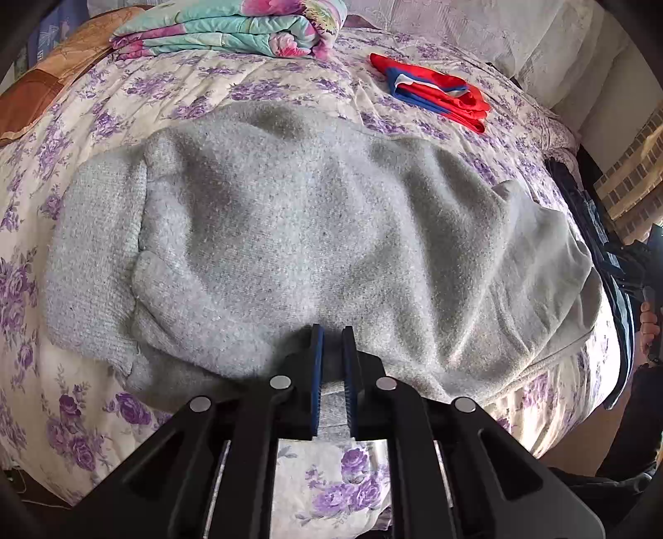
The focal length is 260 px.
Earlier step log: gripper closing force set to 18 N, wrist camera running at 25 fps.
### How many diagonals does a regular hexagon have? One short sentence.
A regular hexagon has nine diagonals.

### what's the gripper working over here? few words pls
A bed with a floral cover

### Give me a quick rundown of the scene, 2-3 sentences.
A large grey piece of fabric, possibly a garment, lies loosely spread on a bed with a purple-flowered cover. A folded red and blue cloth and a folded teal and pink patterned blanket sit toward the far side. The two dark gripper jaws are at the near edge of the grey fabric, and a person's hand is partly visible at the right.

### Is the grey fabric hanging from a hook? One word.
No

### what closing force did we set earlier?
18 N

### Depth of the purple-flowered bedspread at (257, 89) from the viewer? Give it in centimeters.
roughly 22.7 centimeters

